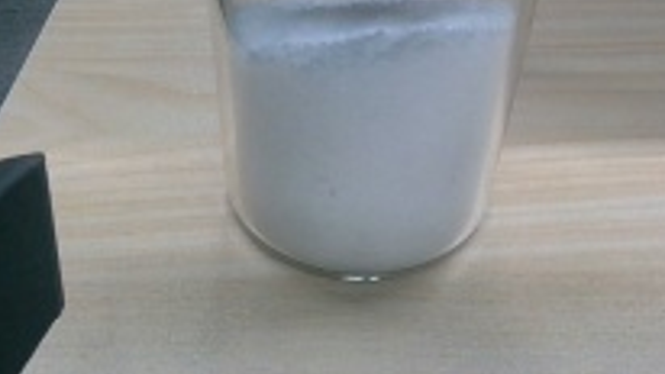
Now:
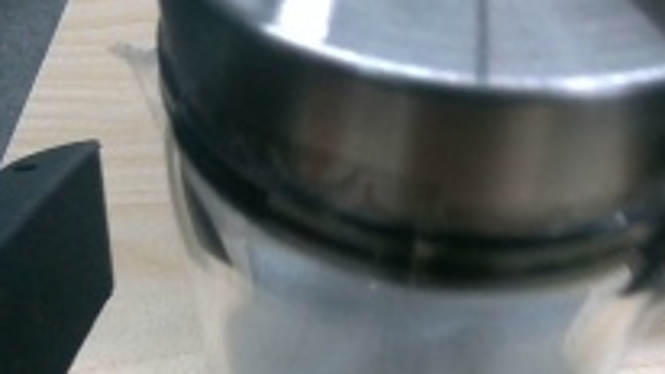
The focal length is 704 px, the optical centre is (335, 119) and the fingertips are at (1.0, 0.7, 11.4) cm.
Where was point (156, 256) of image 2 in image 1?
[161, 86]
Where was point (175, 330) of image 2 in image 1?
[184, 135]
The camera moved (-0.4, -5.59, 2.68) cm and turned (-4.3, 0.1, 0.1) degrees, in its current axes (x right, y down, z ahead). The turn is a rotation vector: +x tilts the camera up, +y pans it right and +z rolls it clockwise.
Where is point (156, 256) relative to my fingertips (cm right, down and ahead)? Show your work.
In image 1: (161, 86)
Lens distortion: small
With the camera's turn undone = (161, 86) rotated by (4.3, -0.1, -0.1) degrees = (158, 33)
Parallax in y = 33 - 256 = -223 px
Pixels from centre = 33 - 119 = -86 px
Depth = (focal length × move down - pixels from centre × move ahead) / parallax = (704 × (-5.59) - (-86) × 2.68) / (-223) = (-3935.36 - (-230.48)) / (-223) = -3704.88 / (-223) = 16.6 cm
Right of the camera = (x - centre x) × depth / focal length = (156 - 335) × 16.6 / 704 = -4.2 cm
Down from the camera = (y - centre y) × depth / focal length = (256 - 119) × 16.6 / 704 = 3.2 cm
Offset = (right, down, depth) - fingertips = (-4.2, 3.2, 16.6) - (1.0, 0.7, 11.4) = (-5.2, 2.5, 5.2) cm
Between the fingers? no
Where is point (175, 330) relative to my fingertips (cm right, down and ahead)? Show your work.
In image 1: (184, 135)
Lens distortion: small
With the camera's turn undone = (184, 135) rotated by (4.3, -0.1, -0.1) degrees = (183, 82)
Parallax in y = 82 - 330 = -248 px
Pixels from centre = 82 - 119 = -37 px
Depth = (focal length × move down - pixels from centre × move ahead) / parallax = (704 × (-5.59) - (-37) × 2.68) / (-248) = (-3935.36 - (-99.16)) / (-248) = -3836.2 / (-248) = 15.5 cm
Right of the camera = (x - centre x) × depth / focal length = (175 - 335) × 15.5 / 704 = -3.5 cm
Down from the camera = (y - centre y) × depth / focal length = (330 - 119) × 15.5 / 704 = 4.6 cm
Offset = (right, down, depth) - fingertips = (-3.5, 4.6, 15.5) - (1.0, 0.7, 11.4) = (-4.5, 3.9, 4.1) cm
Between the fingers? no
